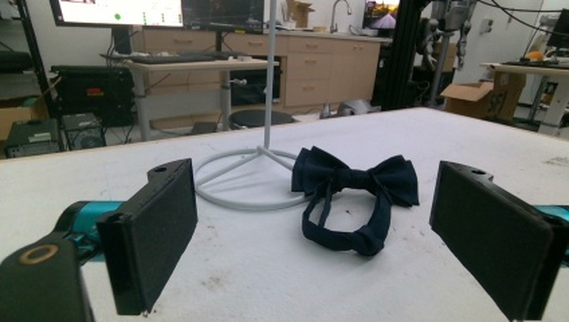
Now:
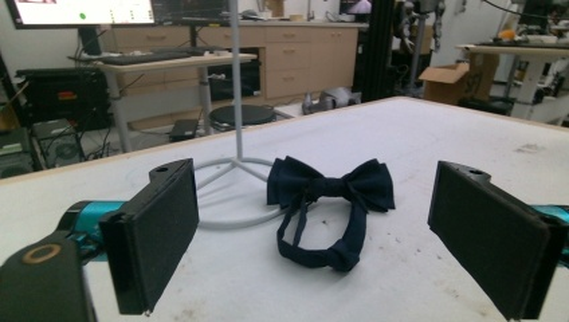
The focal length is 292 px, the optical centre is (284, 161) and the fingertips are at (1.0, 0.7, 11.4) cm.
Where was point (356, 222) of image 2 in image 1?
[381, 211]
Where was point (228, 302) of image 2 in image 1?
[254, 274]
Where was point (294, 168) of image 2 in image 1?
[320, 158]
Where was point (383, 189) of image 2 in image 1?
[407, 185]
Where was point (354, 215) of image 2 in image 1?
[380, 204]
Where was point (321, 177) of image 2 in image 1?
[346, 168]
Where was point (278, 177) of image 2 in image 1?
[304, 166]
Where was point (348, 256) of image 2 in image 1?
[373, 240]
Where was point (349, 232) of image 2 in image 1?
[374, 220]
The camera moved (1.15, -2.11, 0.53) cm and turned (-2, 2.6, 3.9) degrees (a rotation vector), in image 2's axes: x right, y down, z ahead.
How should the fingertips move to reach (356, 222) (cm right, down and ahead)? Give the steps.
Match in image 1: (381, 211)
Lens distortion: small
Corrected for the turn = (381, 211) rotated by (2, -2.6, -3.9) degrees = (369, 194)
Disparity in y = 194 − 222 = -28 px
Pixels from centre = 194 − 161 = 33 px
Depth = (focal length × move down − pixels from centre × move ahead) / disparity = (292 × (-2.11) − 33 × 0.53) / (-28) = (-616.12 − 17.49) / (-28) = -633.61 / (-28) = 22.6 cm
Right of the camera = (x − centre x) × depth / focal length = (356 − 284) × 22.6 / 292 = 5.6 cm
Down from the camera = (y − centre y) × depth / focal length = (222 − 161) × 22.6 / 292 = 4.7 cm
From the fingertips = (right, down, depth) − fingertips = (5.6, 4.7, 22.6) − (1.0, 0.7, 11.4) = (4.6, 4.0, 11.2) cm
Between the fingers? no
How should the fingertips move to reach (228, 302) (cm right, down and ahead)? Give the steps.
Match in image 1: (254, 274)
Lens distortion: small
Corrected for the turn = (254, 274) rotated by (2, -2.6, -3.9) degrees = (248, 265)
Disparity in y = 265 − 302 = -37 px
Pixels from centre = 265 − 161 = 104 px
Depth = (focal length × move down − pixels from centre × move ahead) / disparity = (292 × (-2.11) − 104 × 0.53) / (-37) = (-616.12 − 55.12) / (-37) = -671.24 / (-37) = 18.1 cm
Right of the camera = (x − centre x) × depth / focal length = (228 − 284) × 18.1 / 292 = -3.5 cm
Down from the camera = (y − centre y) × depth / focal length = (302 − 161) × 18.1 / 292 = 8.7 cm
From the fingertips = (right, down, depth) − fingertips = (-3.5, 8.7, 18.1) − (1.0, 0.7, 11.4) = (-4.5, 8.0, 6.7) cm
Between the fingers? no
